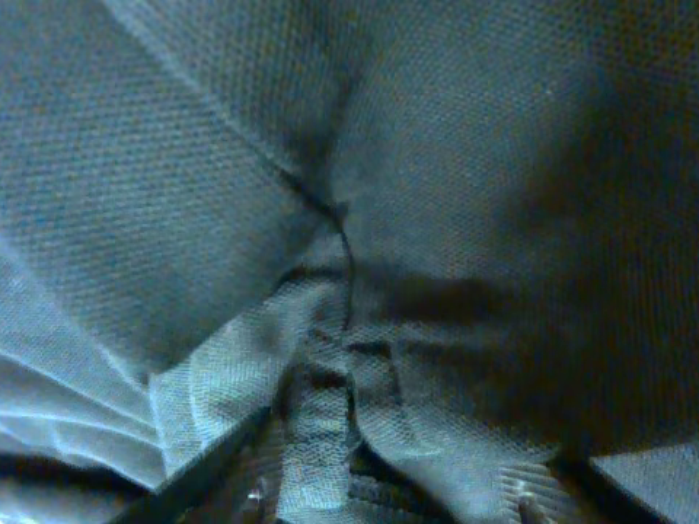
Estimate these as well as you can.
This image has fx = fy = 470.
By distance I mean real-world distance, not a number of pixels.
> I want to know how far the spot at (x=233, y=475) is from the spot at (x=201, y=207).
It comes to 4 centimetres.
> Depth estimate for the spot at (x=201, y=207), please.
8 centimetres from the camera.
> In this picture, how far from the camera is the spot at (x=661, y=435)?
Depth: 7 centimetres.
